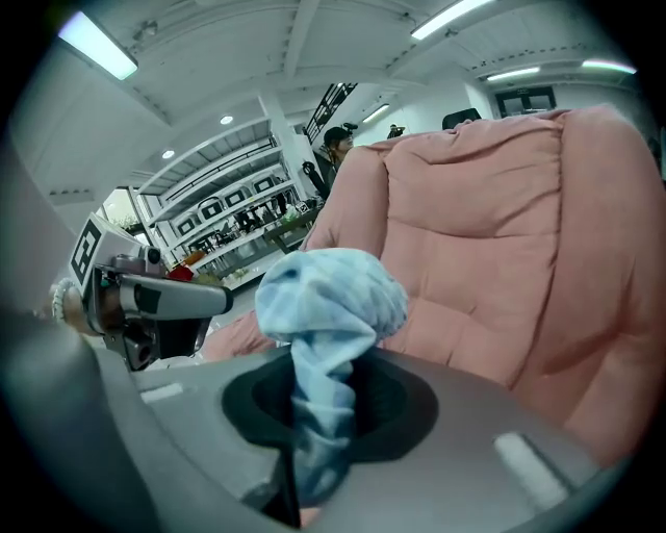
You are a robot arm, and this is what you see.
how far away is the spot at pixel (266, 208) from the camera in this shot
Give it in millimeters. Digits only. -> 2250
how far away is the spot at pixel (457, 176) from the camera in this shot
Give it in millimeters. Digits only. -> 215
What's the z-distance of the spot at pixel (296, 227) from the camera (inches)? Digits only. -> 49.5
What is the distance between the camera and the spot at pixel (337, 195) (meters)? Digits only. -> 0.392
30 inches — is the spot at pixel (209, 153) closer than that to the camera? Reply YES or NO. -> NO.
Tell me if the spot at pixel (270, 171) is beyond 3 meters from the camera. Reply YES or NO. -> NO.
